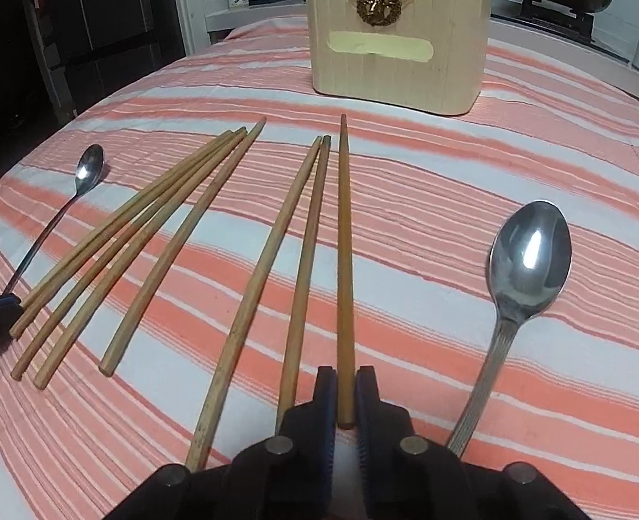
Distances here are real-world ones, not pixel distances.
Query: distance from the spot at pixel (323, 352) to the spot at pixel (336, 20)?
Result: 27.9cm
Query: Guess how far the spot at pixel (209, 252) is from the lens.
Result: 17.6cm
Query: What's the distance from my viewpoint to the spot at pixel (237, 137)?
Result: 26.3cm
Query: camera to the spot at pixel (167, 221) distance pls
Result: 20.1cm
Query: Give me the depth of the spot at pixel (336, 20).
Result: 25.8cm
Query: What is the distance between the camera and the spot at pixel (139, 145)?
Result: 29.1cm
Query: What's the depth of the spot at pixel (581, 390) in this frame?
Result: 10.5cm
